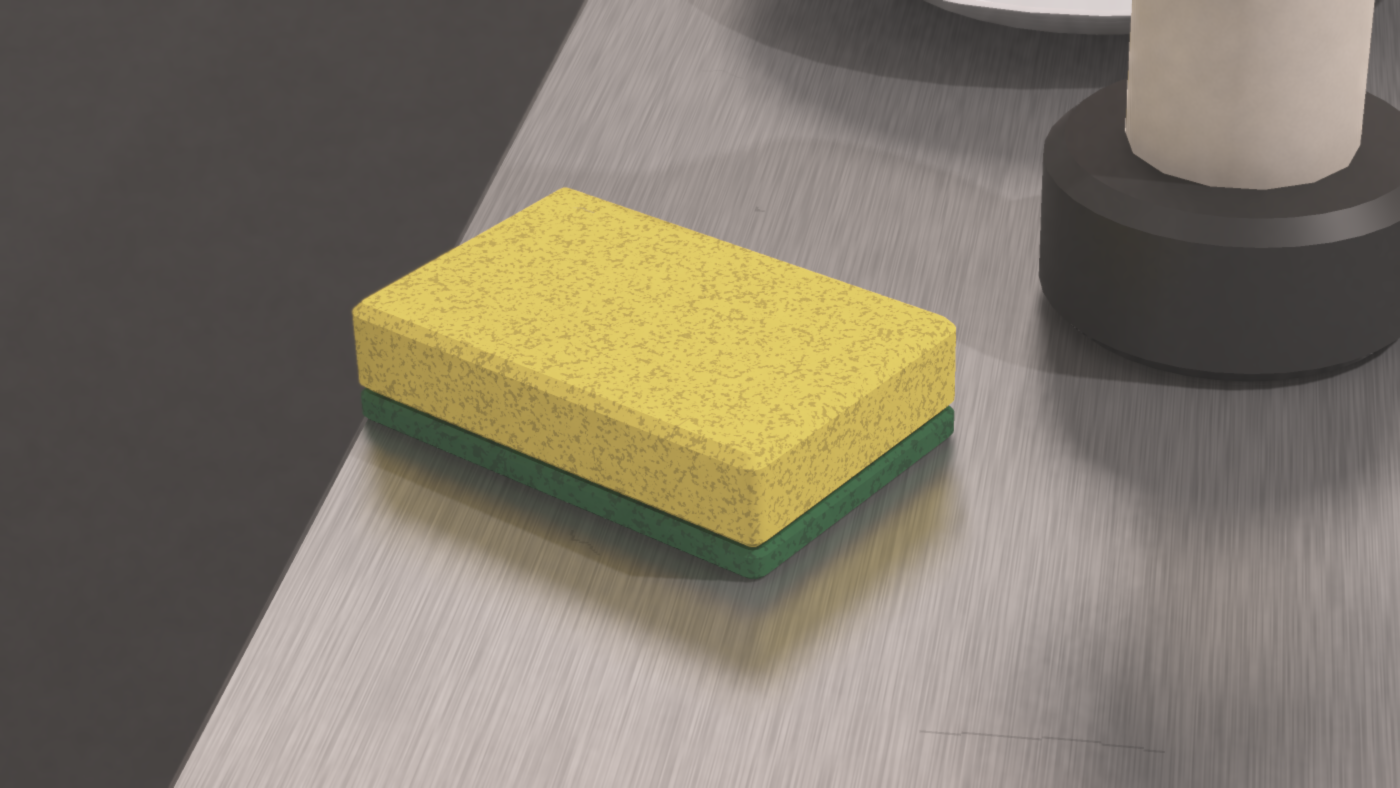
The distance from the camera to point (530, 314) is 53.3 centimeters.
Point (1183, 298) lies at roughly 54.3 centimeters from the camera.
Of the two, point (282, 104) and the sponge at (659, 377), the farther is point (282, 104).
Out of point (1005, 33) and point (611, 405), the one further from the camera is point (1005, 33).
